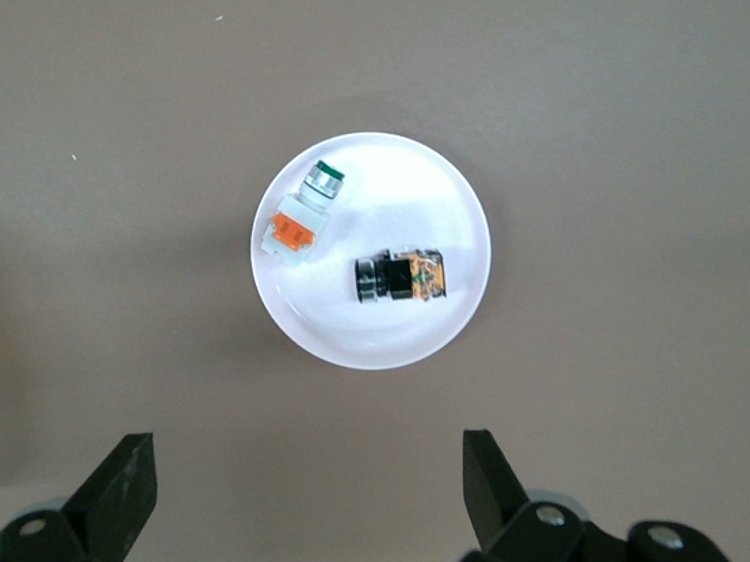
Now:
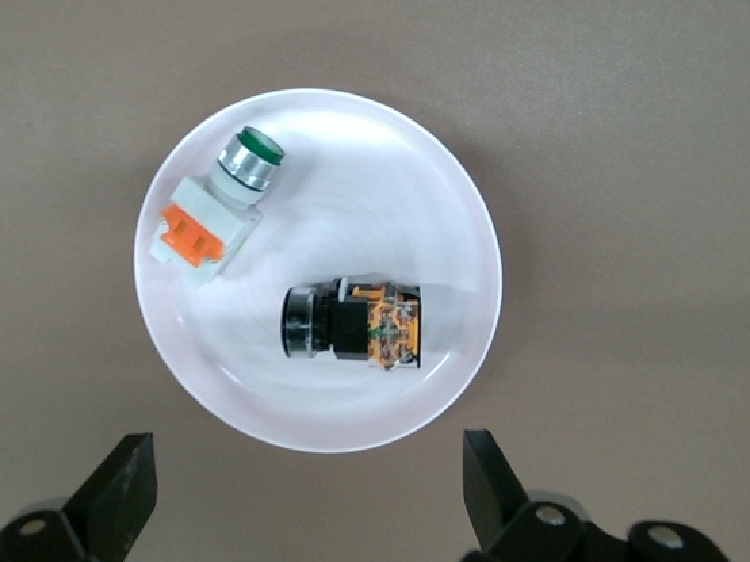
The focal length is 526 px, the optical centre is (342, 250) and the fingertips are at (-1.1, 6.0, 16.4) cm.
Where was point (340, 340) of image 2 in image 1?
[395, 284]
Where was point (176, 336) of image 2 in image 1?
[279, 303]
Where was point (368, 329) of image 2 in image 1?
[411, 276]
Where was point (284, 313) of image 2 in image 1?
[357, 273]
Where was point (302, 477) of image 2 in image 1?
[368, 392]
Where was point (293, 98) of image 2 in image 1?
[346, 139]
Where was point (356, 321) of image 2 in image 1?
[403, 271]
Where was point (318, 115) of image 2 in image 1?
[363, 148]
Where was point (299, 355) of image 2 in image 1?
[368, 300]
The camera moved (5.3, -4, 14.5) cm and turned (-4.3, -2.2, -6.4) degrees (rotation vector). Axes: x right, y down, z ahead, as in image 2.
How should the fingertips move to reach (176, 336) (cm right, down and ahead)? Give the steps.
In image 1: (279, 303)
Lens distortion: small
Without the rotation = (279, 303) rotated by (4.3, 2.2, 6.4) degrees = (296, 257)
Parallax in x = 296 - 176 = 120 px
Pixels from centre = 296 - 342 = -46 px
Depth = (focal length × move right - pixels from centre × move ahead) / parallax = (526 × 5.3 - (-46) × 14.5) / 120 = (2787.8 - (-667)) / 120 = 3454.8 / 120 = 28.8 cm
Right of the camera = (x - centre x) × depth / focal length = (176 - 342) × 28.8 / 526 = -9.1 cm
Down from the camera = (y - centre y) × depth / focal length = (336 - 250) × 28.8 / 526 = 4.7 cm
Offset = (right, down, depth) - fingertips = (-9.1, 4.7, 28.8) - (-1.1, 6.0, 16.4) = (-8.0, -1.3, 12.4) cm
Would closing now pinch that exact spot? no
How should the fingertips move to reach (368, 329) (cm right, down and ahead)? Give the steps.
In image 1: (411, 276)
Lens distortion: small
Without the rotation = (411, 276) rotated by (4.3, 2.2, 6.4) degrees = (430, 245)
Parallax in y = 245 - 329 = -84 px
Pixels from centre = 245 - 250 = -5 px
Depth = (focal length × move down - pixels from centre × move ahead) / parallax = (526 × (-4) - (-5) × 14.5) / (-84) = (-2104 - (-72.5)) / (-84) = -2031.5 / (-84) = 24.2 cm
Right of the camera = (x - centre x) × depth / focal length = (368 - 342) × 24.2 / 526 = 1.2 cm
Down from the camera = (y - centre y) × depth / focal length = (329 - 250) × 24.2 / 526 = 3.6 cm
Offset = (right, down, depth) - fingertips = (1.2, 3.6, 24.2) - (-1.1, 6.0, 16.4) = (2.3, -2.4, 7.8) cm
Would closing now pinch that exact spot? no
